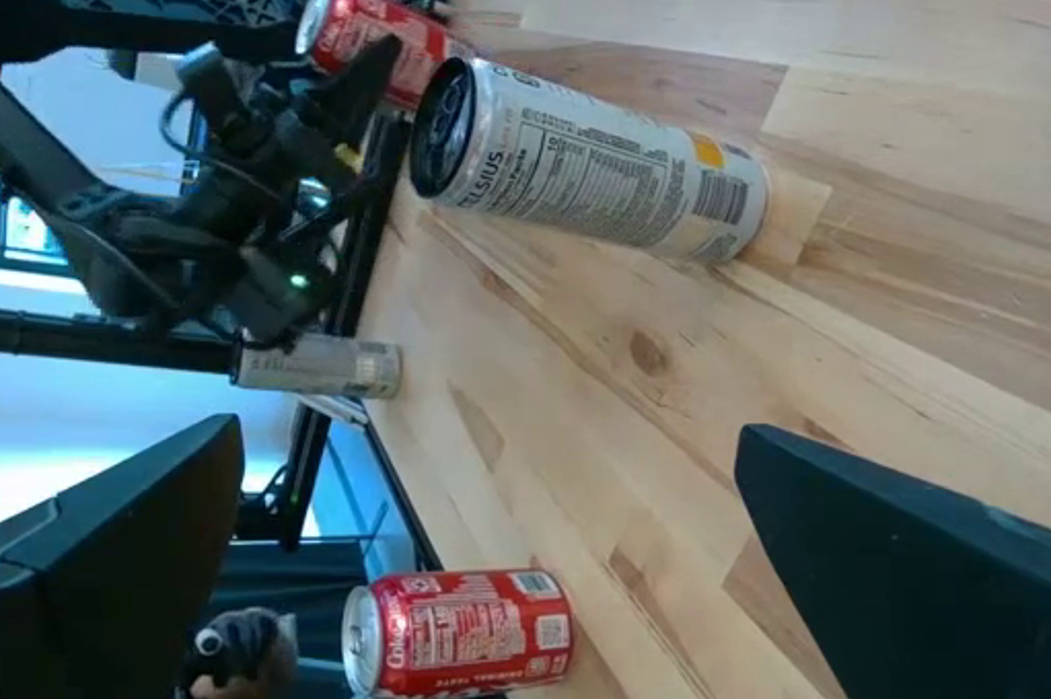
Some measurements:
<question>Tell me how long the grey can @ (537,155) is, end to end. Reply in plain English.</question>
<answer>Best guess, 6 inches.</answer>
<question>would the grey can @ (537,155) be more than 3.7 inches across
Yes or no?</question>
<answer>No.</answer>
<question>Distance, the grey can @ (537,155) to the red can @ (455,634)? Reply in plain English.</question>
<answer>Somewhere around 10 inches.</answer>
